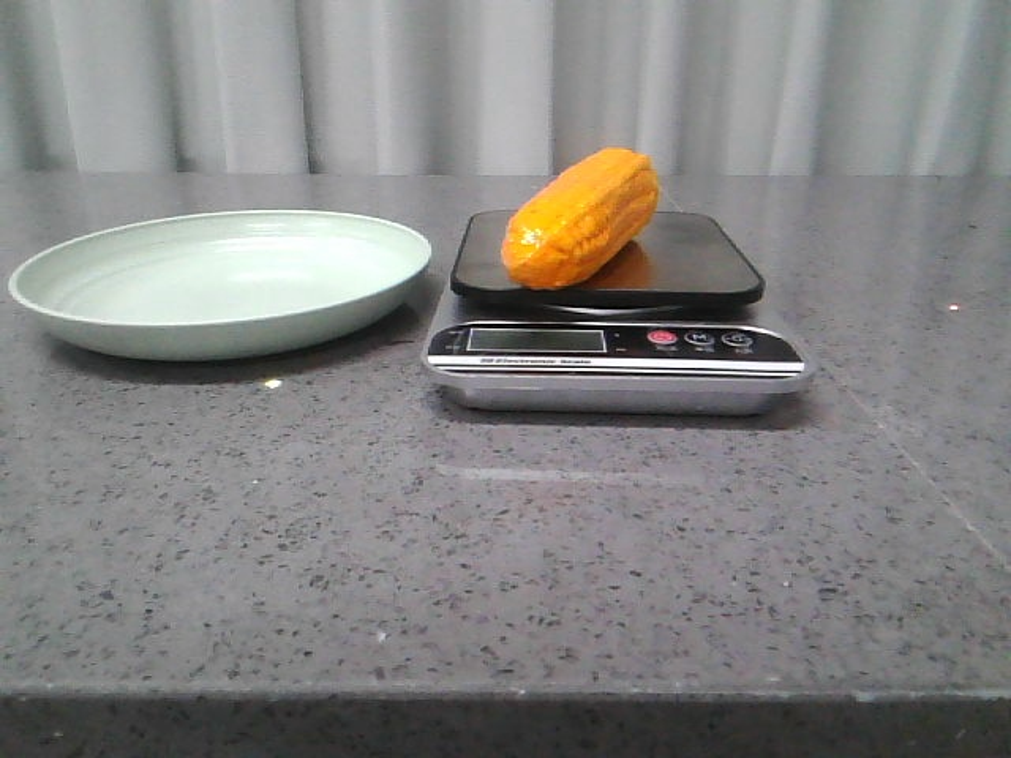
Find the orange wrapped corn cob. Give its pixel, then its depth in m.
(582, 213), 0.310 m
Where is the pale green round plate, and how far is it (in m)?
(130, 289), 0.425 m
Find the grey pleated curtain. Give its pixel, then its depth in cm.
(90, 89), 73.4 cm
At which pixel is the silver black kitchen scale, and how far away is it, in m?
(607, 300), 0.323 m
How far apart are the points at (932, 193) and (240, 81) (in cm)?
67.5
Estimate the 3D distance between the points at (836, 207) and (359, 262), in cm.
60.2
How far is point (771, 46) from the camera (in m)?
0.77
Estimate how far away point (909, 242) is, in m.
0.79
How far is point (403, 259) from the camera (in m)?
0.44
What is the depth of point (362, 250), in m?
0.47
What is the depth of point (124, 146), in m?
0.76
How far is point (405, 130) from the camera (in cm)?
75.0
